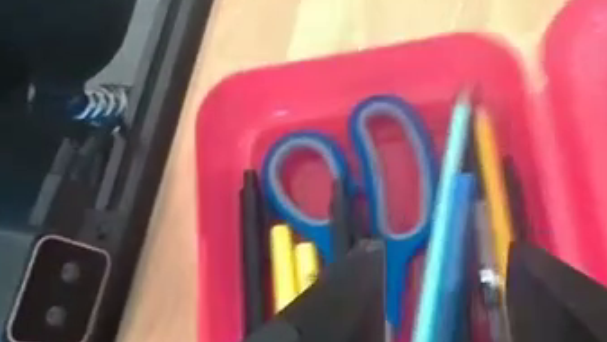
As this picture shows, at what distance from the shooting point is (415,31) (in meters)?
0.27

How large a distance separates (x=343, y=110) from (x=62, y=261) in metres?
0.13

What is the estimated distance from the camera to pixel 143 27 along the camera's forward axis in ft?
1.01

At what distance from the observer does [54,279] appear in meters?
0.24

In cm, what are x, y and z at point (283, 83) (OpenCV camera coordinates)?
(-0.8, -3.9, 27.0)

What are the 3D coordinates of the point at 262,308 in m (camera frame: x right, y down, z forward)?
(-0.016, 0.055, 0.237)

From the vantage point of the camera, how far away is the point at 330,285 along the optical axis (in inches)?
3.49

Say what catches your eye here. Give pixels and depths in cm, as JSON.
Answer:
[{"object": "case", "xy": [350, 94], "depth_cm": 26.6}, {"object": "scissors", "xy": [341, 173], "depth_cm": 25.1}]

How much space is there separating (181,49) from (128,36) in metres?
0.03

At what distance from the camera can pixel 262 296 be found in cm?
24.0

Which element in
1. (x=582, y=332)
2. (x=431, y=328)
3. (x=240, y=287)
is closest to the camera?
(x=582, y=332)

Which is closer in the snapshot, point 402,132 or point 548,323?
point 548,323

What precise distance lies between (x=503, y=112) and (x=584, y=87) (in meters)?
0.04

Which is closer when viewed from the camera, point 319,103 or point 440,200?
point 440,200

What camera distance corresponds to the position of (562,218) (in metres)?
0.21

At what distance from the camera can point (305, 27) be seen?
0.29 meters

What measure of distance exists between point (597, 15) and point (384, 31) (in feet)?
0.32

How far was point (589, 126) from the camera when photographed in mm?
235
